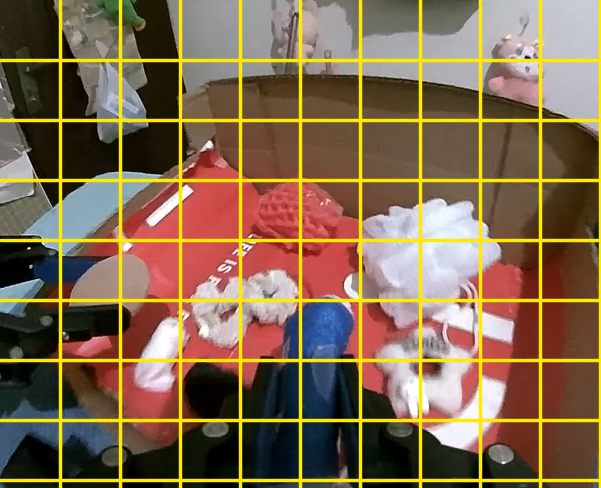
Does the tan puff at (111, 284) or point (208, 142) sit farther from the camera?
point (208, 142)

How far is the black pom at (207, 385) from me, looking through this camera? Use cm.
17.1

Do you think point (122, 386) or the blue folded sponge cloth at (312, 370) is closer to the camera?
blue folded sponge cloth at (312, 370)

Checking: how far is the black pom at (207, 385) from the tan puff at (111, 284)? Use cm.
8.2

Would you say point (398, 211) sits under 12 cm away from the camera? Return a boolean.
False

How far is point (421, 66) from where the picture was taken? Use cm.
93.2

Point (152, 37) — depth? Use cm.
118.5

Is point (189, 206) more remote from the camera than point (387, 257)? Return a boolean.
True

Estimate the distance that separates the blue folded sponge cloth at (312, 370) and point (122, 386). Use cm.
17.2

